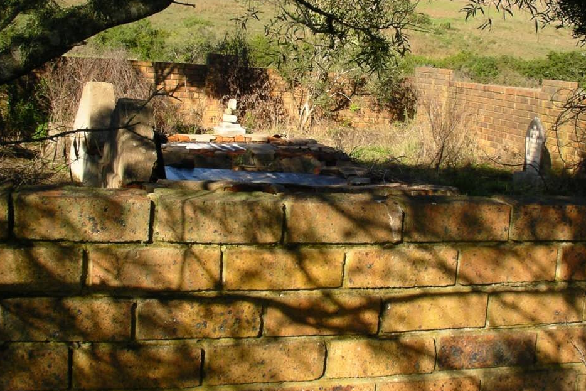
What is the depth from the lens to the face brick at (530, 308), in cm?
170.5
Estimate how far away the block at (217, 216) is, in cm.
146.8
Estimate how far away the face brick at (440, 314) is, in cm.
161.9
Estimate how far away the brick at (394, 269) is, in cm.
159.4
